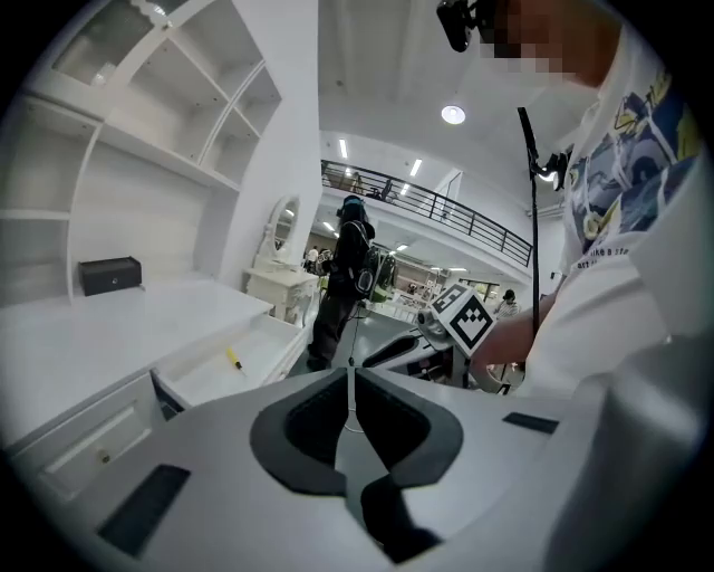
[request] Distance of point (431, 278) from the lens? Round it.
[reply] 5.6 m
[request] Distance of point (402, 173) from the lens? Round it.
[reply] 4.5 m
[request] Distance of point (482, 190) from the lens? Round it.
[reply] 4.0 m
[request] Distance of point (422, 228) from the lens? Round it.
[reply] 3.9 m
[request] Distance of point (269, 372) from the lens? Round it.
[reply] 0.4 m
